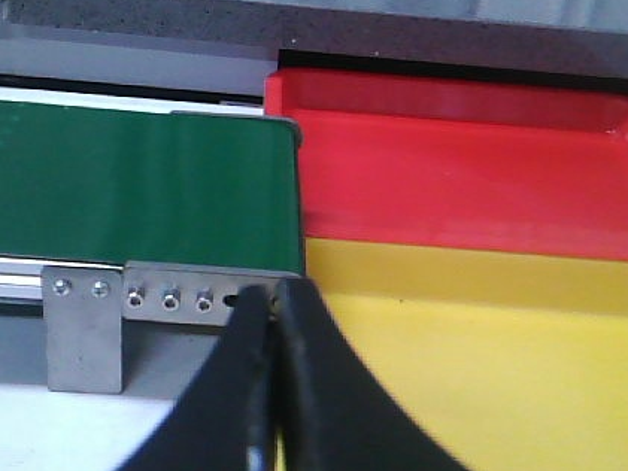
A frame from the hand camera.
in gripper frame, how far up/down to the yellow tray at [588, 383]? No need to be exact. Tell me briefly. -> Move the gripper 17 centimetres down.
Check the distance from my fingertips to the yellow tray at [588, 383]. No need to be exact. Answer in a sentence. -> The yellow tray at [588, 383] sits 30 centimetres from the gripper's fingertips.
